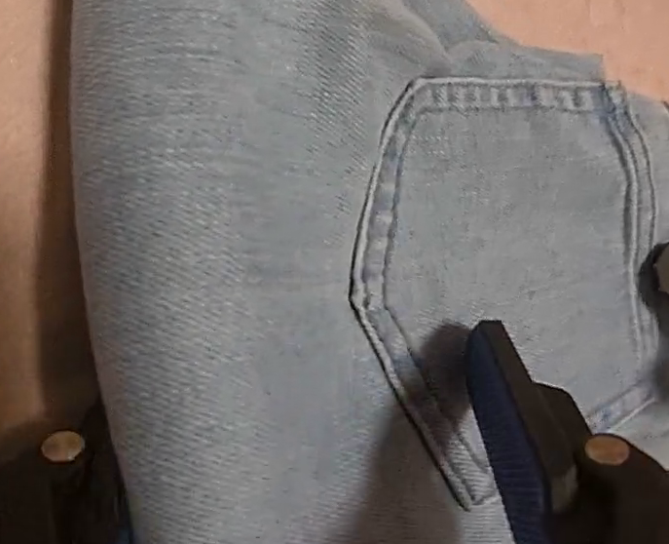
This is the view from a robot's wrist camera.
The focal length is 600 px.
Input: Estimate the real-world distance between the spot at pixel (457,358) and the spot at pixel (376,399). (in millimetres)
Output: The estimated distance from the spot at pixel (376,399) to the spot at pixel (457,358) is 24 millimetres.
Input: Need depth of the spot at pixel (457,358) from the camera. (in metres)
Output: The spot at pixel (457,358) appears at a camera distance of 0.126 metres.
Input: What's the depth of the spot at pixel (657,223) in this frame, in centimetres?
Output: Looking through the camera, the spot at pixel (657,223) is about 17.5 centimetres away.
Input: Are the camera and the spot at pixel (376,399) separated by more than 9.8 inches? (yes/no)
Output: no
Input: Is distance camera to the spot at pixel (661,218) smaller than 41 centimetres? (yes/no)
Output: yes
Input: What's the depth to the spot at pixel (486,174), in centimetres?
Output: The spot at pixel (486,174) appears at a camera distance of 13.7 centimetres.
